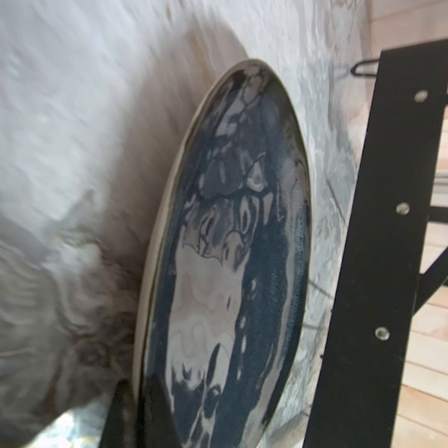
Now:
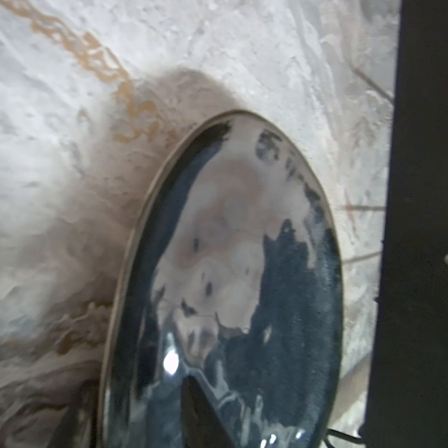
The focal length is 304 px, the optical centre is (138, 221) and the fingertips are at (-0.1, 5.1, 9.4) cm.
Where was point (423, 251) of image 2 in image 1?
[360, 324]
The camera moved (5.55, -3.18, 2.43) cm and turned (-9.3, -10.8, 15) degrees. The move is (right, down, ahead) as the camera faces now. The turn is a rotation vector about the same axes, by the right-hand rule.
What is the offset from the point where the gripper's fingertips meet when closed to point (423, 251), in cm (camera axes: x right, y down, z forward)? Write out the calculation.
In image 1: (360, 324)
Lens distortion: small
Corrected for the turn = (360, 324) rotated by (9.3, 10.8, -15) degrees = (471, 208)
Shift in x = 471 − 423 = 48 px
Pixels from centre = 471 − 138 = 333 px
Depth = (focal length × move right − pixels from centre × move ahead) ÷ shift = (304 × 5.55 − 333 × 2.43) ÷ 48 = (1687.2 − 809.19) ÷ 48 = 878.01 ÷ 48 = 18.3 cm
Right of the camera = (x − centre x) × depth ÷ focal length = (423 − 138) × 18.3 ÷ 304 = 17.2 cm
Down from the camera = (y − centre y) × depth ÷ focal length = (251 − 221) × 18.3 ÷ 304 = 1.8 cm
Offset = (right, down, depth) − fingertips = (17.2, 1.8, 18.3) − (-0.1, 5.1, 9.4) = (17.3, -3.3, 8.9) cm
Between the fingers? no
